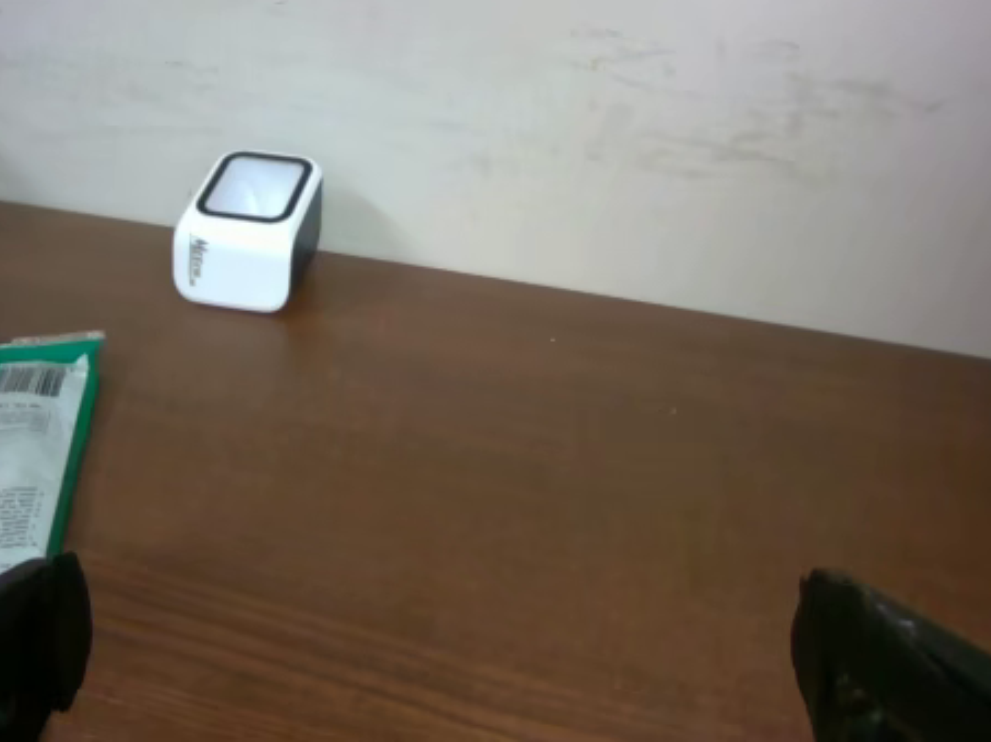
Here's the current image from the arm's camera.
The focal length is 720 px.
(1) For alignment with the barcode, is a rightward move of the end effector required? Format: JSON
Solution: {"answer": false}
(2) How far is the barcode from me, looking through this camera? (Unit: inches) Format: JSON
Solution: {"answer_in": 15.9}
